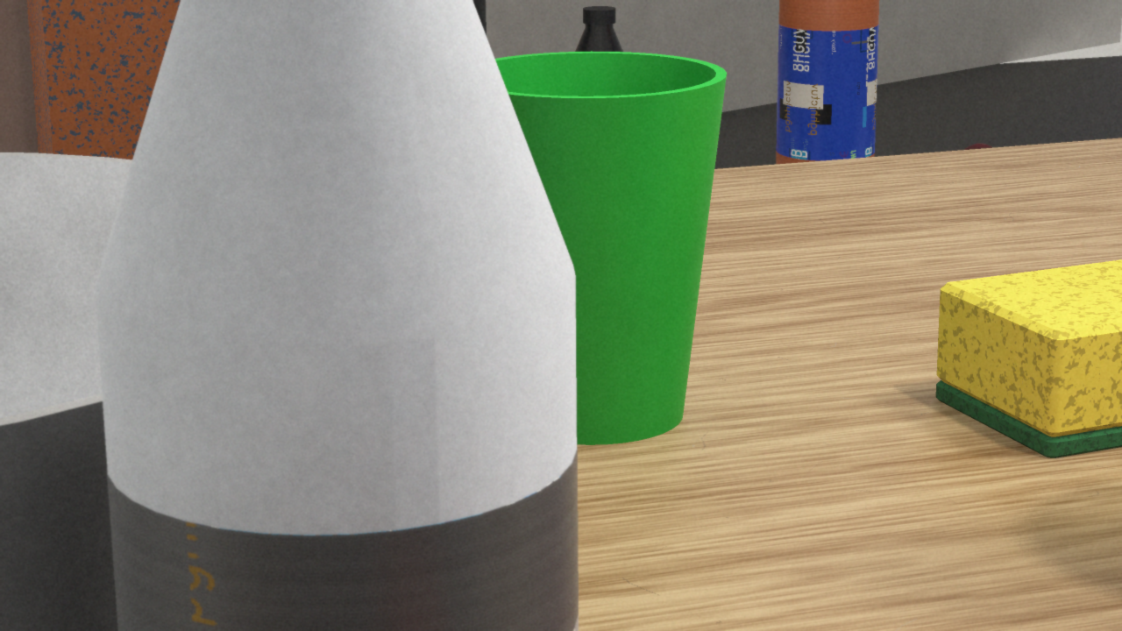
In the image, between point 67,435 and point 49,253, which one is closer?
point 67,435

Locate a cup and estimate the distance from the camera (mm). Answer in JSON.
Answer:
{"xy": [626, 218], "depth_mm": 598}

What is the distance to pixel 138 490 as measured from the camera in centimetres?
26.1

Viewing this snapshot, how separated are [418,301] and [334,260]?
0.035 ft

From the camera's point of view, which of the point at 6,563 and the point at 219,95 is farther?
the point at 6,563

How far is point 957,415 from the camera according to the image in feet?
2.117

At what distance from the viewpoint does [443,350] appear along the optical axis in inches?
9.79

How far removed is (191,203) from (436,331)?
3.2 cm

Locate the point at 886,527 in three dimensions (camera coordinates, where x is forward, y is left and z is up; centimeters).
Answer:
(56.0, -8.4, -5.5)

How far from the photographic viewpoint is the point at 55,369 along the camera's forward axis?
0.469 metres

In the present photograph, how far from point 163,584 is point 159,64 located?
323.9 centimetres

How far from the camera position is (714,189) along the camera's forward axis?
0.939 metres

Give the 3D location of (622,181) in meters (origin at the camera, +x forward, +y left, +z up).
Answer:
(0.594, -0.017, 0.037)

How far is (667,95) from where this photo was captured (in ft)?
1.933

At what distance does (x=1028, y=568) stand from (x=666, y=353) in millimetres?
133

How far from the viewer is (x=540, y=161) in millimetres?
593

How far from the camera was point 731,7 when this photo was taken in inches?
187.58

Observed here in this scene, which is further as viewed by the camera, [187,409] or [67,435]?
[67,435]
